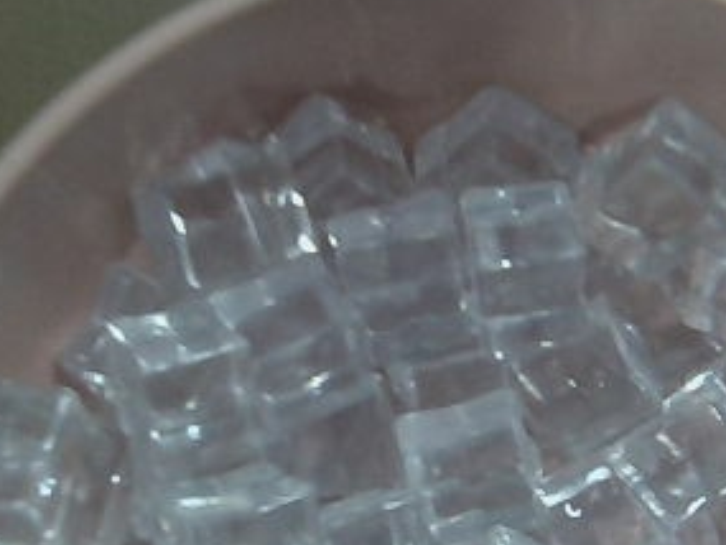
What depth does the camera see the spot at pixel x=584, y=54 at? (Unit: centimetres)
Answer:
About 20.8 centimetres.
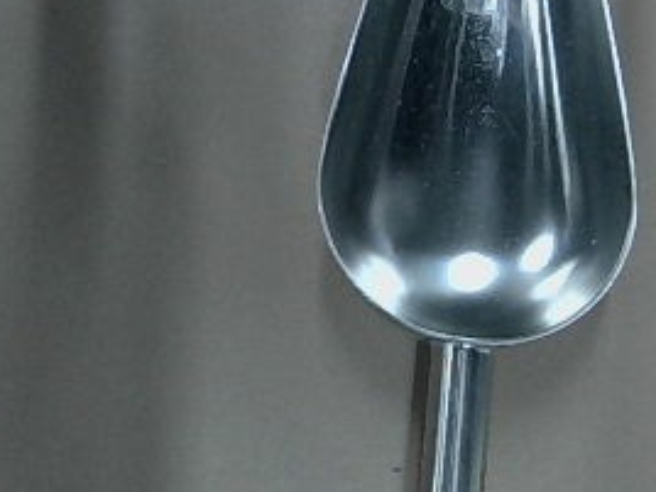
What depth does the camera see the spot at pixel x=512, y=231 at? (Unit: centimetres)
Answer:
About 35.5 centimetres.
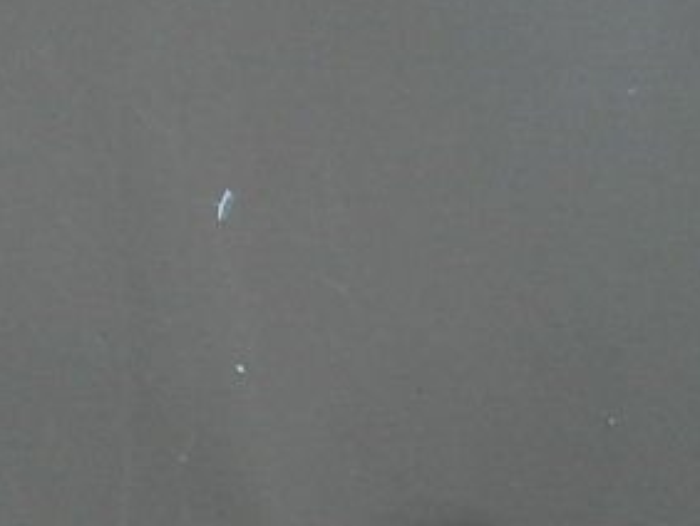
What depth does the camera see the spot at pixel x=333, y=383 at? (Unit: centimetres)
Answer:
About 24.9 centimetres.
